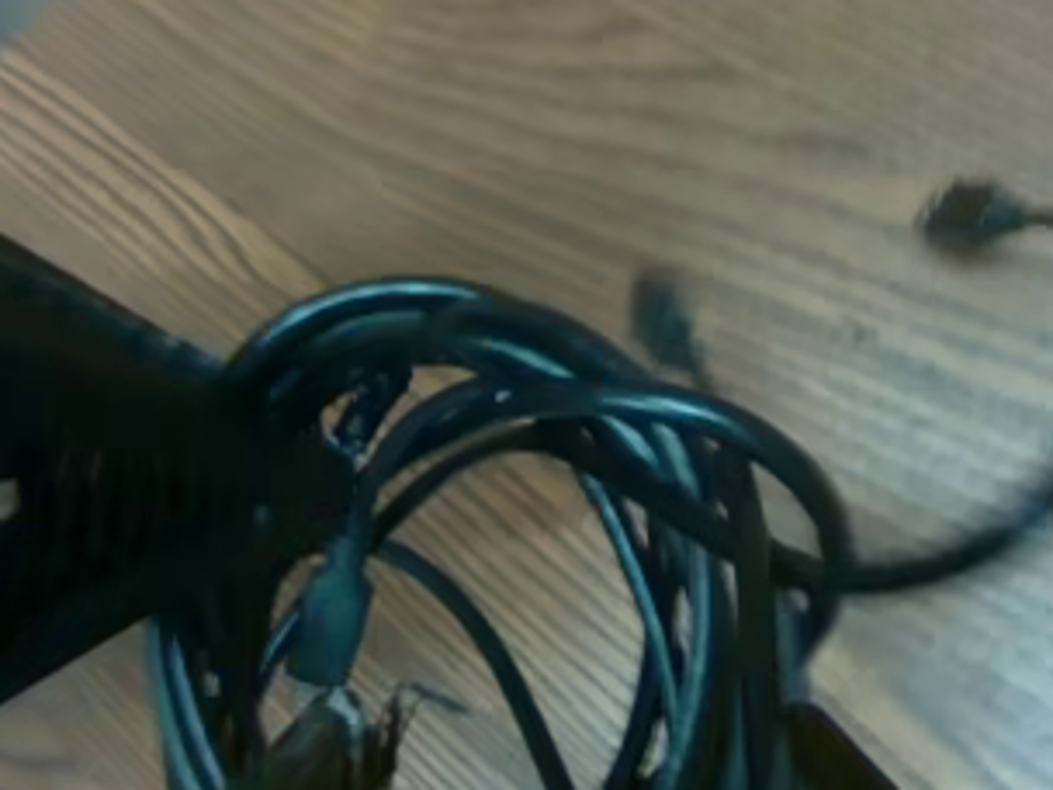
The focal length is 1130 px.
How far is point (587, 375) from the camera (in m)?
0.170
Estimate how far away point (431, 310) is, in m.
0.177
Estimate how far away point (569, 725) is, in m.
0.300
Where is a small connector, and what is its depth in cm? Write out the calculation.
Location: (975, 213)
Opposite edges: (925, 238), (1011, 194)
Span in the image = sqrt((1011 - 925)**2 + (238 - 194)**2) = 97 px
True span ~ 2.6 cm
Distance from the camera = focal length * true span / span in the image = 1130 * 2.6 / 97 = 30.3 cm
